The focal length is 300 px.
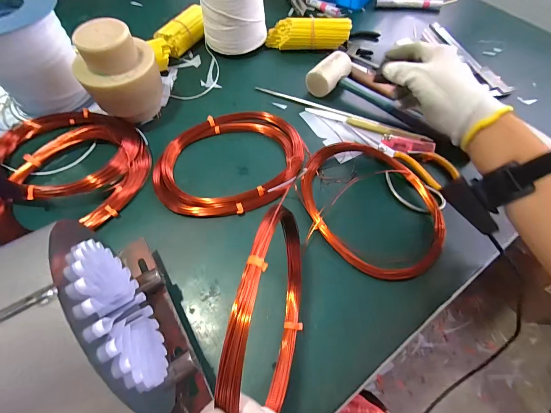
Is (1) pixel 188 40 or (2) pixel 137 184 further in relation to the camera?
(1) pixel 188 40

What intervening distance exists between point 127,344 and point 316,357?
202 millimetres

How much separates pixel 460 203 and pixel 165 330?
0.349 meters

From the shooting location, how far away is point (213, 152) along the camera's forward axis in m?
0.456

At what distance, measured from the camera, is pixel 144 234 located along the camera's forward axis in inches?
15.61

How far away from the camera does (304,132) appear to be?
0.478 m

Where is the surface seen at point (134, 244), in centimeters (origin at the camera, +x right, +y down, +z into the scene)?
(-16.7, 4.5, 35.0)

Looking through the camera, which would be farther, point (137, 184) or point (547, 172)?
point (137, 184)

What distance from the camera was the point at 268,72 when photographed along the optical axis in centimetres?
55.0

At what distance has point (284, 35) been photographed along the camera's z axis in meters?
0.561

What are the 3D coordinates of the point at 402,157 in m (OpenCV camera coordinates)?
(0.184, -0.072, 0.430)

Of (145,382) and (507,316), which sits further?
(507,316)

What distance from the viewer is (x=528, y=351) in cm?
102.3

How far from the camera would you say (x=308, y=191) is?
41.2 centimetres

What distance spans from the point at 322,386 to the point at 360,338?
65mm

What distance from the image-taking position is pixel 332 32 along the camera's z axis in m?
0.550

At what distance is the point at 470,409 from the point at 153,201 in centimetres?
113.9

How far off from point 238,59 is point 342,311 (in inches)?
19.29

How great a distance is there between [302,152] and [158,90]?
0.246 m

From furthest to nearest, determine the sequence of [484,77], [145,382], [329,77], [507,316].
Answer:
[507,316] → [484,77] → [329,77] → [145,382]

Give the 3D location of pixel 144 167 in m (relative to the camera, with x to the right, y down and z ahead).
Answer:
(-0.192, -0.058, 0.434)

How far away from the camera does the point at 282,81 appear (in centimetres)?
53.6

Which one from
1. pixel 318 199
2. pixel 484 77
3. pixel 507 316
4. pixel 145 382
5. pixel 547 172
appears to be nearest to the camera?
pixel 145 382
